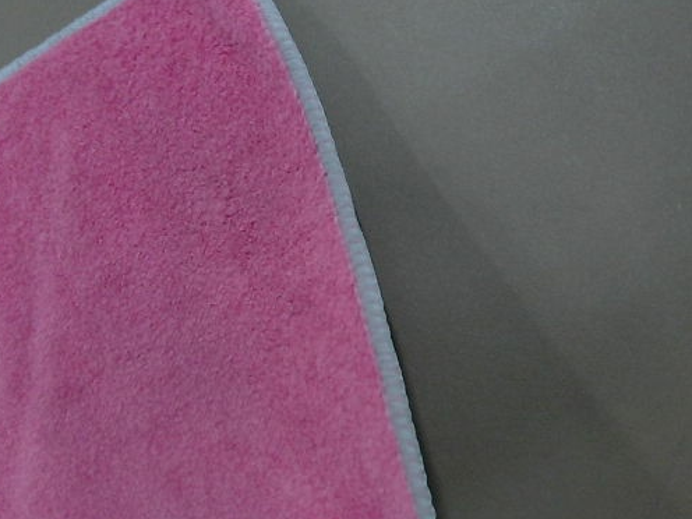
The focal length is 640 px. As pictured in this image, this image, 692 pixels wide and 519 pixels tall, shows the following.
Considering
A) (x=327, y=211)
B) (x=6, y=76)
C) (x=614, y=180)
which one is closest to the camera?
(x=614, y=180)

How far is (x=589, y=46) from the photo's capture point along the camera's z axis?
0.659ft

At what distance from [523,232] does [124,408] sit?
0.499 ft

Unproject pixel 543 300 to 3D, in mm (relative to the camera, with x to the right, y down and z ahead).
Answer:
(61, 13, 196)

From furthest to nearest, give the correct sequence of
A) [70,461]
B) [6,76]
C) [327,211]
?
[6,76]
[70,461]
[327,211]

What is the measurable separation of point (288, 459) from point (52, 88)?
0.172 meters

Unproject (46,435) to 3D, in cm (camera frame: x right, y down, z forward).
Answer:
(-11.0, 6.5, 24.3)

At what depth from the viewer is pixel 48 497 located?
239 millimetres

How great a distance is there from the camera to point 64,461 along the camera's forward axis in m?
0.239

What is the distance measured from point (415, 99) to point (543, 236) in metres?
0.063

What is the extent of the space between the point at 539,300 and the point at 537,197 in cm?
3.3

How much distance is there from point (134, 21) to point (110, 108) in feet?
0.115

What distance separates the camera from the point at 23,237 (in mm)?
259

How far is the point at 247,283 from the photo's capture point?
0.221m

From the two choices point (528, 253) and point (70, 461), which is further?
point (70, 461)

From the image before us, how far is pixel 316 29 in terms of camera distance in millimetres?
232

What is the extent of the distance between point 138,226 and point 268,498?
107 mm

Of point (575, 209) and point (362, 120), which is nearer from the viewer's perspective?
point (575, 209)

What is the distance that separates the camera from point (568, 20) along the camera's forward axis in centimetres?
20.4

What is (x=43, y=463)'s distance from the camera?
0.793 ft

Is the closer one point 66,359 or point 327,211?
point 327,211

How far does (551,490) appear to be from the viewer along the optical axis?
189 millimetres

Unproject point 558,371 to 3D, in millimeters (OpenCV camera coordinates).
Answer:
(65, 34, 192)
